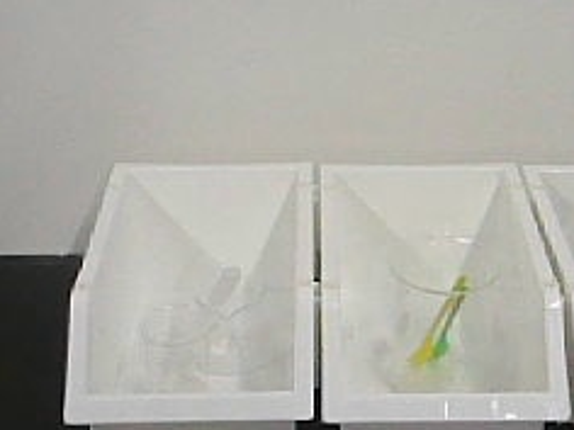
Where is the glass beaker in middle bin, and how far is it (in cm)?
(434, 292), 94.1 cm
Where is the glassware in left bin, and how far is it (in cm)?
(203, 346), 88.0 cm
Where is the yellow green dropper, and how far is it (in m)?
(434, 348), 0.860 m
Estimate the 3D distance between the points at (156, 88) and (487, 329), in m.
0.324
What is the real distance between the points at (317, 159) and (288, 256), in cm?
9.1
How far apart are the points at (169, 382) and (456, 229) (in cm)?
25.0
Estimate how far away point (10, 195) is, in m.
0.994
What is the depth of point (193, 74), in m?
0.958
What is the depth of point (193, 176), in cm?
92.3
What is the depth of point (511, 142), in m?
0.985
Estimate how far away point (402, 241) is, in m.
0.940
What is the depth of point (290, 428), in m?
0.760
